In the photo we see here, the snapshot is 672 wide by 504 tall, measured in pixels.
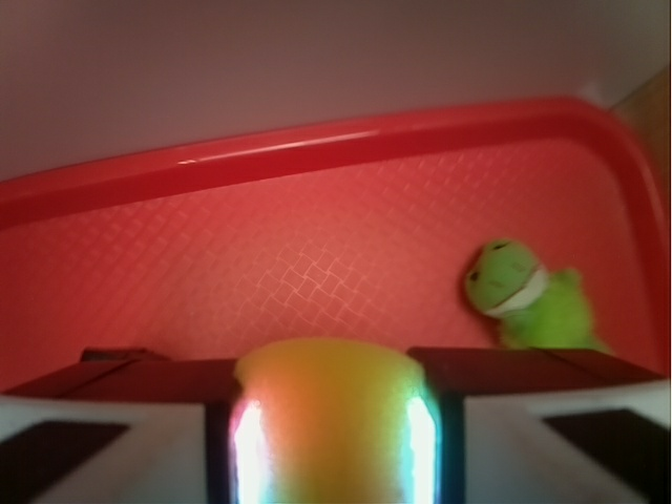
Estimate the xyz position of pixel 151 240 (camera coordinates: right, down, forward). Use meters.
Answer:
(-0.086, -0.008, 0.176)

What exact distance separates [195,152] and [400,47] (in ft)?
0.349

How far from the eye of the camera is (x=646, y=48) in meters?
0.153

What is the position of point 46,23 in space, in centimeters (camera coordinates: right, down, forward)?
(-8.7, -7.5, 9.8)

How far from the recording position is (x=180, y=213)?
17.9 centimetres

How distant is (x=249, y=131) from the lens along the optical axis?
0.173 metres

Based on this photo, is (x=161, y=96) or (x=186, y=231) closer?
(x=161, y=96)

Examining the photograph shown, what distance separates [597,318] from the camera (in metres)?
0.183

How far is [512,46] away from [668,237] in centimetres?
14.3

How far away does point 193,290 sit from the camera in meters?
0.174

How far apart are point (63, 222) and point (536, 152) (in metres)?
0.267

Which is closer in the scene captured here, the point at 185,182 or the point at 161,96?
the point at 161,96

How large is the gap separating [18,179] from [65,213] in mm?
29

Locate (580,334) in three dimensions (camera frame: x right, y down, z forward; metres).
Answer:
(0.116, 0.034, 0.147)

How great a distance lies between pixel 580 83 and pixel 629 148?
50 mm

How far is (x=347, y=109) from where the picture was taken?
170 millimetres

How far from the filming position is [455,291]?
0.181 m

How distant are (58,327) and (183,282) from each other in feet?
0.223

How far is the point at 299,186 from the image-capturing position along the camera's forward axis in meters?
0.185

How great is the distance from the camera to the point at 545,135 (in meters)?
0.195

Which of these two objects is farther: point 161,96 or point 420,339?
point 420,339
